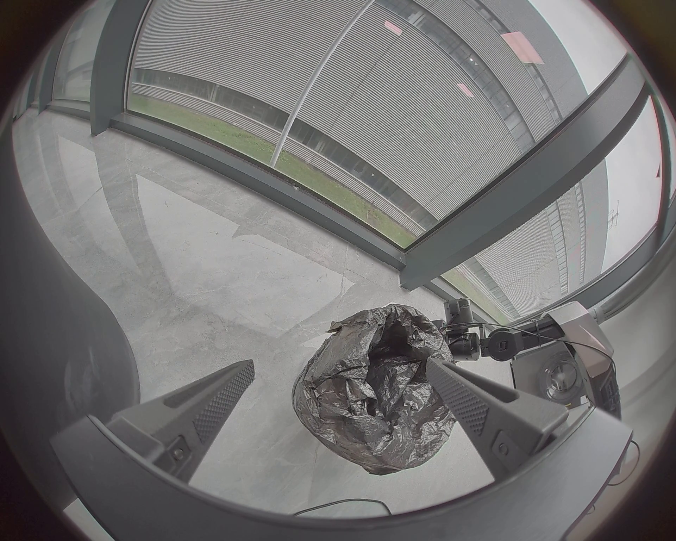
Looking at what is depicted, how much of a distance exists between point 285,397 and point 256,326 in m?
0.16

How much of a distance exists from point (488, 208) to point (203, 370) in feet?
2.57

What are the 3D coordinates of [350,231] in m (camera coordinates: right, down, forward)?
(0.044, -0.138, 0.632)

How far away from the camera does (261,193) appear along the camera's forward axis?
20.94 inches

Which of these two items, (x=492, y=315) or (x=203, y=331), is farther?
(x=492, y=315)

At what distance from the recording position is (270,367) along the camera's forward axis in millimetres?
342

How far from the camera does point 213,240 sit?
0.40m

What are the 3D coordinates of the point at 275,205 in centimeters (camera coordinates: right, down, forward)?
(-20.2, -21.3, 55.0)

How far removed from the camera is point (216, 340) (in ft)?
1.01

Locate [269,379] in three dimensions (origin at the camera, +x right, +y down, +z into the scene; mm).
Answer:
(-141, 221, 329)

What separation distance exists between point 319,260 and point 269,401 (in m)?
0.39

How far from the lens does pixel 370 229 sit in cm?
69.9

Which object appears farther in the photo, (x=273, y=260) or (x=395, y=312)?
(x=273, y=260)

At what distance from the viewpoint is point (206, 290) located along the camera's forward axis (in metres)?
0.34

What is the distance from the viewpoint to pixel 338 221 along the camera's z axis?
0.61m

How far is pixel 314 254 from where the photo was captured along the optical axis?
553 millimetres

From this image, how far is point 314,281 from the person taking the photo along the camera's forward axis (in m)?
0.51

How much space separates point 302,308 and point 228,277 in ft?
0.63

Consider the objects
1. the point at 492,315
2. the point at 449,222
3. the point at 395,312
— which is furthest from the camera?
the point at 492,315

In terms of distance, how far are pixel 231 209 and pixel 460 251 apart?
0.66 metres

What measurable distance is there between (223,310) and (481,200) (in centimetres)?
74.2

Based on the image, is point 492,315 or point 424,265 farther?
point 492,315

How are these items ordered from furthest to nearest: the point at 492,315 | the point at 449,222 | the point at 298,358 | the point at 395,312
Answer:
the point at 492,315 > the point at 449,222 > the point at 298,358 > the point at 395,312
